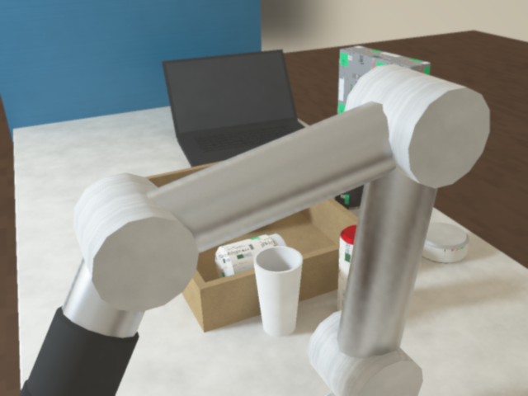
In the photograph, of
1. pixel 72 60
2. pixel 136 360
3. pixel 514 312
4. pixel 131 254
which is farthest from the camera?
pixel 72 60

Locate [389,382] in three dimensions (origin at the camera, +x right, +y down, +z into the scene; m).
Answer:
(0.117, 0.171, 0.508)

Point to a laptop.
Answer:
[229, 103]

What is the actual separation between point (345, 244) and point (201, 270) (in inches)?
10.97

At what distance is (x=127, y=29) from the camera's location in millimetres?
1592

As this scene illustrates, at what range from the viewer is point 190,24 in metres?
1.66

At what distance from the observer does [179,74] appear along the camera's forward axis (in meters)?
1.48

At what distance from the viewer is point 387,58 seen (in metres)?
0.99

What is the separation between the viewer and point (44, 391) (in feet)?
1.33

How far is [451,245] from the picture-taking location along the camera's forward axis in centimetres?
89.6

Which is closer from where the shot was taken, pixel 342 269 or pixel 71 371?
pixel 71 371

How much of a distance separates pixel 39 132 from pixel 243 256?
988 millimetres

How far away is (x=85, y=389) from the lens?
0.41 meters

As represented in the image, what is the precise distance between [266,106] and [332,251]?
31.08 inches

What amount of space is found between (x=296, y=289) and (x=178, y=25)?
1.15m

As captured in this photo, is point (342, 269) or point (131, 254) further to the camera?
point (342, 269)

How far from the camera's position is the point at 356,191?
3.412 feet

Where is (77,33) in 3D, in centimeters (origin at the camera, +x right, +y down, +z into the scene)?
(-52.7, -46.4, 154.4)
